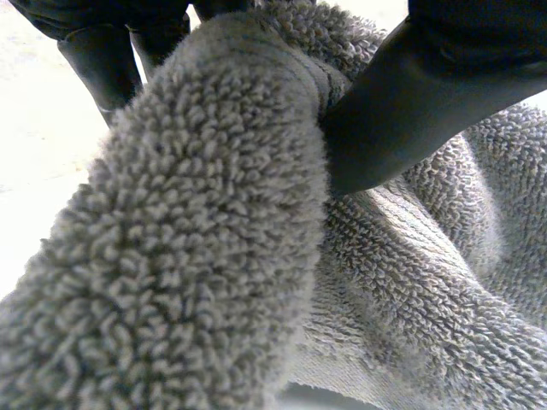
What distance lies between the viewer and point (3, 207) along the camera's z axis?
47.1 centimetres

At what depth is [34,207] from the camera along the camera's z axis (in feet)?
1.466

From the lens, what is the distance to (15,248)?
1.141 feet

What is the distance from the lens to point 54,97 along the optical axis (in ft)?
1.714

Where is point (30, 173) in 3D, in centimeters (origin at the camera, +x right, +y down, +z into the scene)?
(-40.1, -5.6, 54.7)

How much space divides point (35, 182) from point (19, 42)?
0.212m

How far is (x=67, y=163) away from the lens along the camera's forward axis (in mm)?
565

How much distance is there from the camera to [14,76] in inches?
19.39

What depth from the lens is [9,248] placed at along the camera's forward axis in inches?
13.70

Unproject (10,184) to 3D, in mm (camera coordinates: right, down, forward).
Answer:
(-429, -37, 541)

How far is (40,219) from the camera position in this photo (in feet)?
1.332

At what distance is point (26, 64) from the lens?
0.493 m

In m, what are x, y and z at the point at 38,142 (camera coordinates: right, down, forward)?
(-0.381, -0.106, 0.535)

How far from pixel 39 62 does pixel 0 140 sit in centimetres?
13.5
